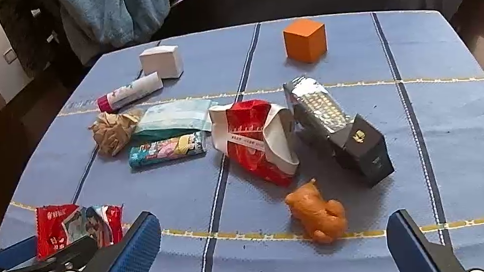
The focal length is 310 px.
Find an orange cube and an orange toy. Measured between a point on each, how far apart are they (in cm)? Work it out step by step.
Orange cube: at (305, 40), depth ≈ 31.7 cm
Orange toy: at (319, 211), depth ≈ 18.9 cm
Gap across the image ≈ 14.9 cm
Depth gap = 31.7 - 18.9 = 12.8 cm
Distance = sqrt(gap across the image^2 + depth gap^2) = sqrt(14.9^2 + 12.8^2) = 19.6 cm
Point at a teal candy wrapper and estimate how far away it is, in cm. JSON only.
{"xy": [167, 150], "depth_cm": 27.0}
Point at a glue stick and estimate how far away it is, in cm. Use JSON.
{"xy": [130, 92], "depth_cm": 34.3}
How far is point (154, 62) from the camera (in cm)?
35.6
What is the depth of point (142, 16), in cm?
67.2
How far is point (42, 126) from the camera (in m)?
1.383
